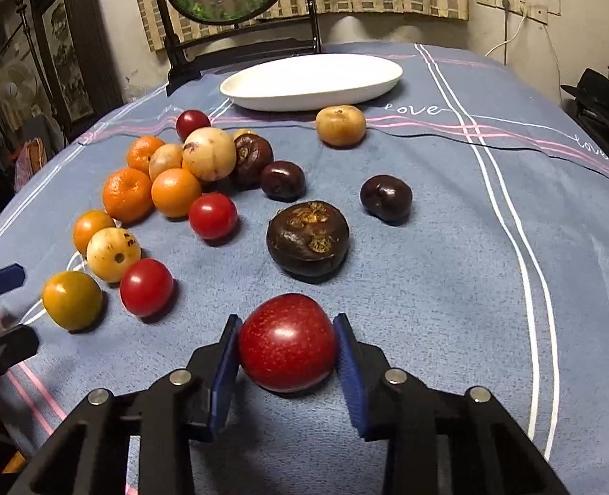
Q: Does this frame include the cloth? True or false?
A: True.
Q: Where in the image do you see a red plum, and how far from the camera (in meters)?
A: (x=287, y=343), 0.091 m
